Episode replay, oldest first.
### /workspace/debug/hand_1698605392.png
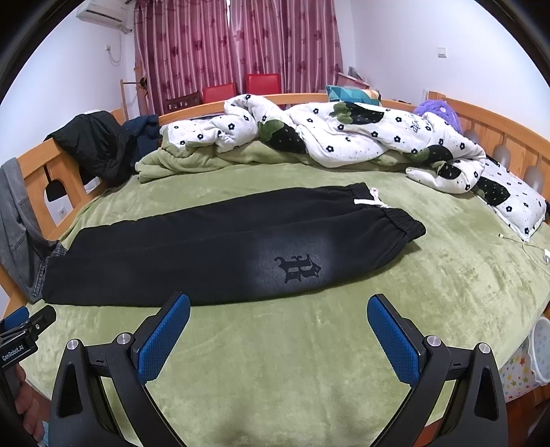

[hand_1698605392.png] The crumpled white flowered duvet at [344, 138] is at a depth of 678 mm.
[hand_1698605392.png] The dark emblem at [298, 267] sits 344 mm from the camera.
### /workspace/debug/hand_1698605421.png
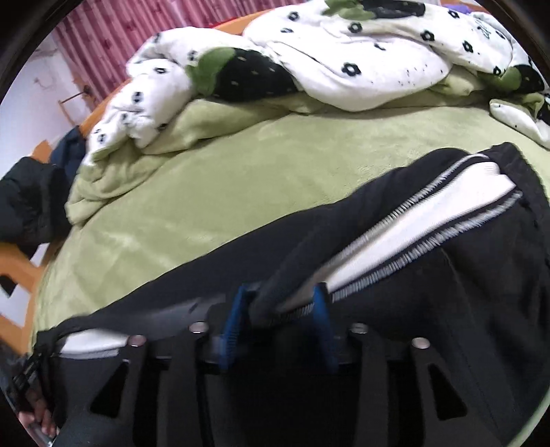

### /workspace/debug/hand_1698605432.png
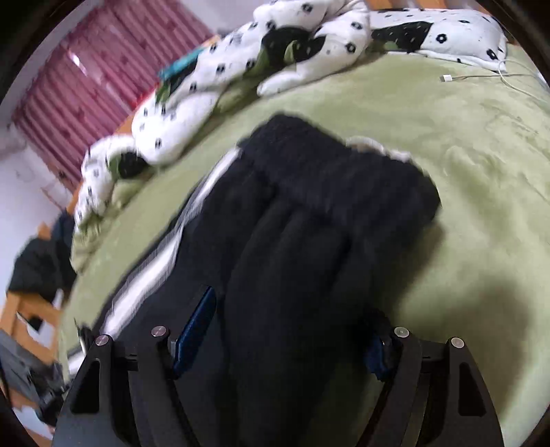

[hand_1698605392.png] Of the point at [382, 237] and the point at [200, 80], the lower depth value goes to the point at [382, 237].
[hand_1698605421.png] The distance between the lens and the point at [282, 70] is 258 mm.
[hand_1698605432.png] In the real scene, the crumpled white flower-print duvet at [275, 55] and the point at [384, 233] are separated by 500 mm, point to point.
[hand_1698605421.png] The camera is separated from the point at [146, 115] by 288 mm.
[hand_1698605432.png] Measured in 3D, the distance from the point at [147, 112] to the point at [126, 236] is 443 mm.
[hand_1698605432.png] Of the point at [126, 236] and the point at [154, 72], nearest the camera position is the point at [126, 236].
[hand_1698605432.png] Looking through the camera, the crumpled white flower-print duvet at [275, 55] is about 359 mm away.
